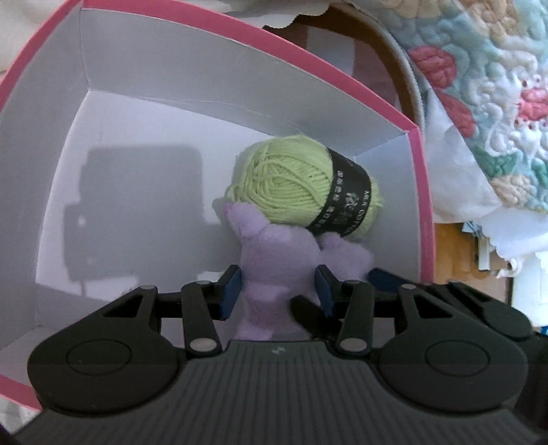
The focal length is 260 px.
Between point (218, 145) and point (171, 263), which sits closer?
point (171, 263)

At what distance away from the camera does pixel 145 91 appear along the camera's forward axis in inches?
6.83

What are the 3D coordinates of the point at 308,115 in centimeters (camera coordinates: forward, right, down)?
(20.3, 2.7, -8.0)

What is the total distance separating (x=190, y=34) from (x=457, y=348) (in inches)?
7.50

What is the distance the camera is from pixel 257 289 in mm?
132

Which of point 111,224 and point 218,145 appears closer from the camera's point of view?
point 111,224

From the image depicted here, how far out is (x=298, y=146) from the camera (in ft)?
0.569

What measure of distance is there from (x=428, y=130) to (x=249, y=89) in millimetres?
176

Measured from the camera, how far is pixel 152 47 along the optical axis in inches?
5.03

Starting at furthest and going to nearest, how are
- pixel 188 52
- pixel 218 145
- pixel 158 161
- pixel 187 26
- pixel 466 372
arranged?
pixel 218 145
pixel 158 161
pixel 188 52
pixel 187 26
pixel 466 372

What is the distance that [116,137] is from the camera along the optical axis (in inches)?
6.63

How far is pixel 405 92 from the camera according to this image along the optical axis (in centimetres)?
19.9

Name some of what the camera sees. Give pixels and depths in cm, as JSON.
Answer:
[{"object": "green yarn ball", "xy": [288, 185], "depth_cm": 16.9}, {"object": "purple plush toy", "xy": [274, 260], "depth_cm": 13.6}, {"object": "pink box", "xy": [416, 205], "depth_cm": 19.3}]

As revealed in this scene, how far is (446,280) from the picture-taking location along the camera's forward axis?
431mm

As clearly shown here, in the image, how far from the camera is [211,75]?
160 millimetres

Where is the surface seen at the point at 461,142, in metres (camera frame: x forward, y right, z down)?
(0.204, 0.188, -0.070)

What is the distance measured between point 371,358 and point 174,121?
0.213 metres

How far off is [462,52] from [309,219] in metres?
0.183
